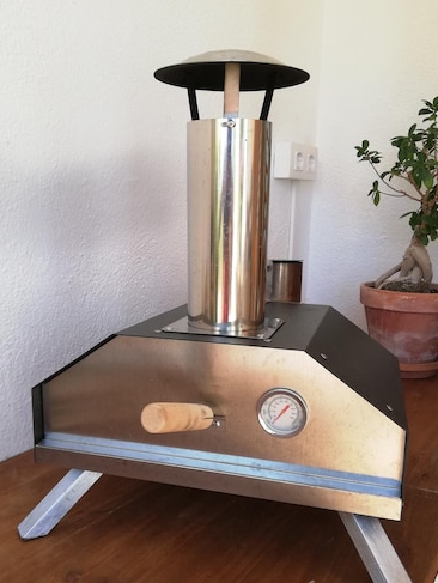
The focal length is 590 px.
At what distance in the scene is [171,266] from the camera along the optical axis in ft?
3.55

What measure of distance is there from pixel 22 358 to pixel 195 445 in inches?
13.6

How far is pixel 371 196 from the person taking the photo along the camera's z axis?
149 centimetres

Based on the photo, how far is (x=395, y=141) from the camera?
1.19 metres

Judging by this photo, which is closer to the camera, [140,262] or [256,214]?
[256,214]

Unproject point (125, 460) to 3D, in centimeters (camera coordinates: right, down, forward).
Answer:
(-9, 17, 58)

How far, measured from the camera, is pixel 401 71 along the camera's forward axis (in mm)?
1427

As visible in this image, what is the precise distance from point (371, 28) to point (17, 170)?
1036mm

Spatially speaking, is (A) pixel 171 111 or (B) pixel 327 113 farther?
(B) pixel 327 113

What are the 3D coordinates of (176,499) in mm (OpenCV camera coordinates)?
(-51, 250, 700)

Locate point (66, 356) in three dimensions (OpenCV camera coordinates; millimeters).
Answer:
(-225, 95, 867)

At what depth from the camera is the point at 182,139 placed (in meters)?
1.07

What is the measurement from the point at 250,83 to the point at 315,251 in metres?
0.90

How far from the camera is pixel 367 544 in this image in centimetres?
53

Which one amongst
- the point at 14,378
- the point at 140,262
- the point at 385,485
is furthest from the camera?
the point at 140,262

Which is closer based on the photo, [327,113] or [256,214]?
[256,214]

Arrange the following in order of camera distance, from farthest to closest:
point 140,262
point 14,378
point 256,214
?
point 140,262
point 14,378
point 256,214

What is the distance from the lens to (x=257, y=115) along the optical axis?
4.19 feet

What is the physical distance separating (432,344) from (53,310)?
2.47 ft

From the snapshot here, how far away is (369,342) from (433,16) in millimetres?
974

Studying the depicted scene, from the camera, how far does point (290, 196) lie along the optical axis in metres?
1.47

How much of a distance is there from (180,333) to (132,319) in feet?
1.38

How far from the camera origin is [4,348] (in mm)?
773
